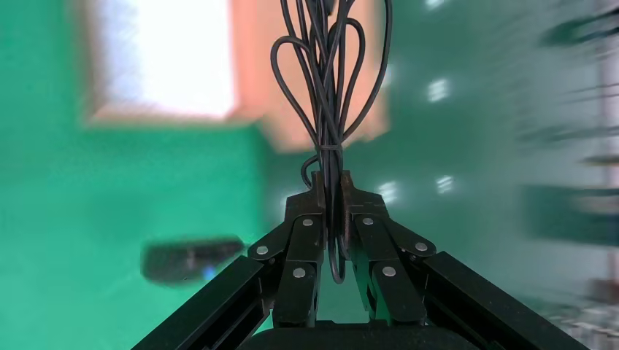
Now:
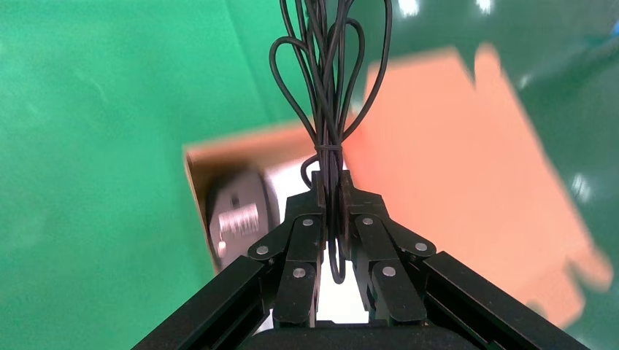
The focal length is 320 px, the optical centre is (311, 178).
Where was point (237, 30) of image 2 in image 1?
out of view
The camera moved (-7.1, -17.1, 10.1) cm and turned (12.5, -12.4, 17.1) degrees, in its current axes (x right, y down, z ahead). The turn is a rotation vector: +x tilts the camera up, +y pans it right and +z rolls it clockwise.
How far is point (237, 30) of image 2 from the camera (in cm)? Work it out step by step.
Match in image 1: out of view, so can't triangulate
Depth ≈ 53.3 cm
